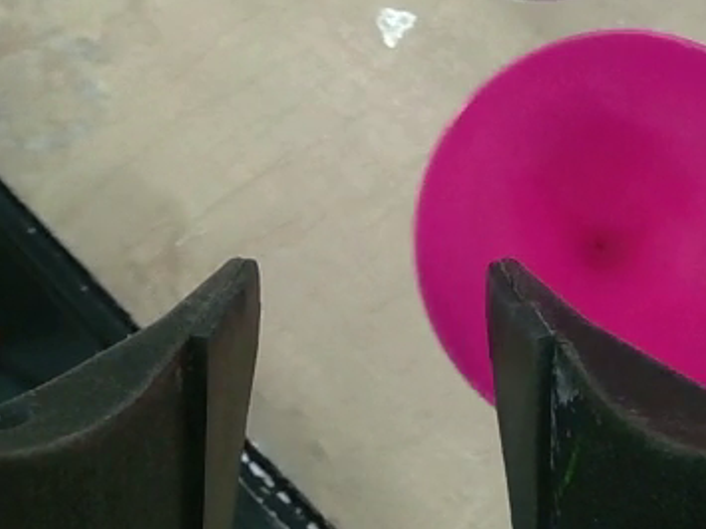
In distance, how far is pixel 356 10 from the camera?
1.110 ft

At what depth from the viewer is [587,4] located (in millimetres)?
311

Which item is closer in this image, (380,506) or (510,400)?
(510,400)

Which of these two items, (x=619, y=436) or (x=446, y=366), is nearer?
(x=619, y=436)

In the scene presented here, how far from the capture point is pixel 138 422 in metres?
0.079

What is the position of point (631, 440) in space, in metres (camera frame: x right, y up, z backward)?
(0.024, -0.015, -0.067)

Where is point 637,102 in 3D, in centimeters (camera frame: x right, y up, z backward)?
(6.1, 3.5, -16.4)

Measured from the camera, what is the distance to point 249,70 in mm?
352

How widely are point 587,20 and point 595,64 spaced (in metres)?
0.173

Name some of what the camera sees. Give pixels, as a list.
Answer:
- pink plastic wine glass (625,223)

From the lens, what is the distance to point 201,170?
0.358 m

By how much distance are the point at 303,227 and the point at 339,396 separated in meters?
0.074

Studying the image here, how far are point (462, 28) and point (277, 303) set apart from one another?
0.143 metres

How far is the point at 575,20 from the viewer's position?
12.31 inches

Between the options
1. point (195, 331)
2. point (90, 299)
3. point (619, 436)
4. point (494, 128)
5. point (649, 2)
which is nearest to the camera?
point (619, 436)

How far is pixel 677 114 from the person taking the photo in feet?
0.530

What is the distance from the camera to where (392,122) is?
0.334 m

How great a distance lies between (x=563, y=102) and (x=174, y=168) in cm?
23.5
